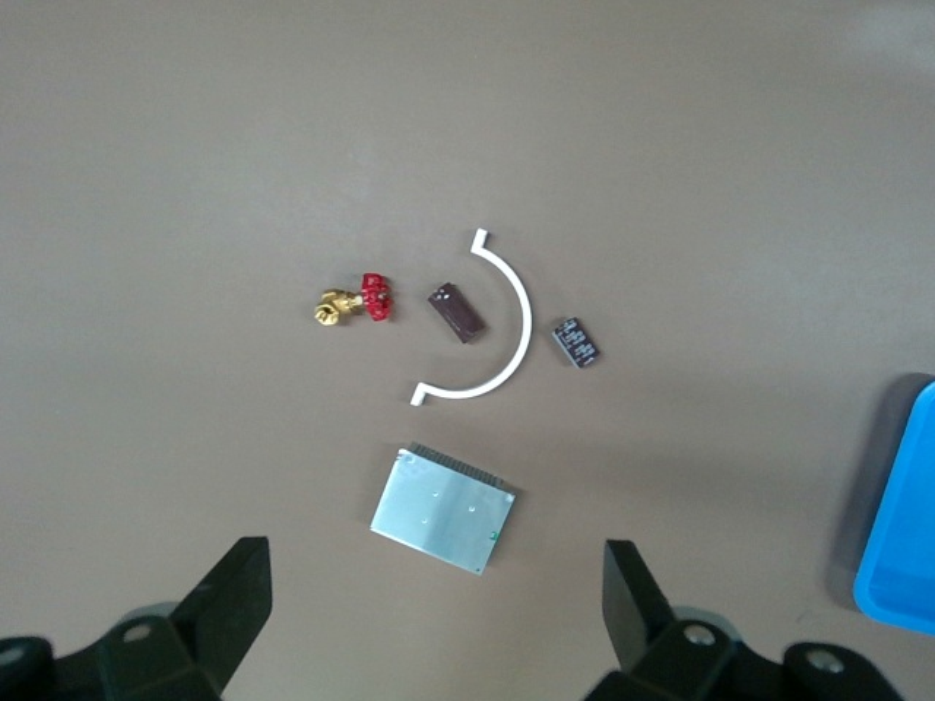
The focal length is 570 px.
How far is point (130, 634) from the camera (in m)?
0.10
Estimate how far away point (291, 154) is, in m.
0.60
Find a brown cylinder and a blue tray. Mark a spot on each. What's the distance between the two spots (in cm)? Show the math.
Brown cylinder: pixel (455, 311), depth ≈ 58.6 cm
Blue tray: pixel (909, 555), depth ≈ 59.4 cm
Gap in the image plane ≈ 54.5 cm
Depth gap = 59.4 - 58.6 = 0.8 cm
Total distance = √(gap in the image plane² + depth gap²) = √(54.5² + 0.8²) = 54.5 cm
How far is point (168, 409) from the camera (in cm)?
65.2
